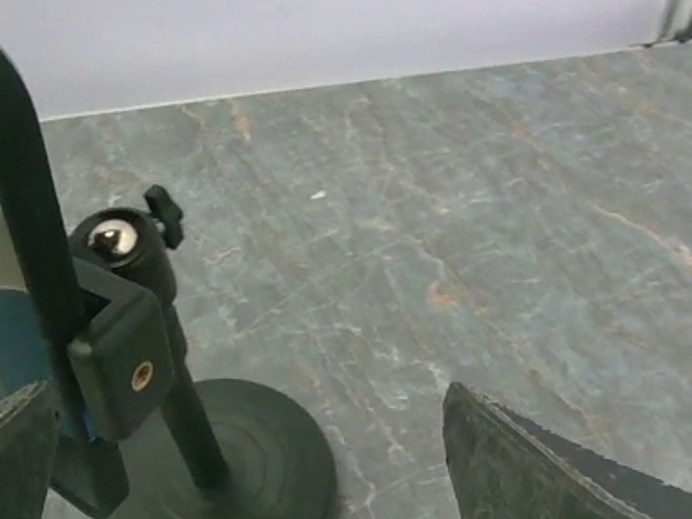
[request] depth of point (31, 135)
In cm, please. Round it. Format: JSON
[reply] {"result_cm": 12}
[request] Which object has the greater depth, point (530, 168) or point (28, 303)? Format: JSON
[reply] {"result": "point (530, 168)"}
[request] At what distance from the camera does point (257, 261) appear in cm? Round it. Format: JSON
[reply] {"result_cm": 45}
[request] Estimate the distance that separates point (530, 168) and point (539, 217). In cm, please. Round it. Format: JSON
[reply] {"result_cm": 5}
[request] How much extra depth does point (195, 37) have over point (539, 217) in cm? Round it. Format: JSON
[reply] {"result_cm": 17}
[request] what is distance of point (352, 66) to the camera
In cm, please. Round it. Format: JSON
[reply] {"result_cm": 67}
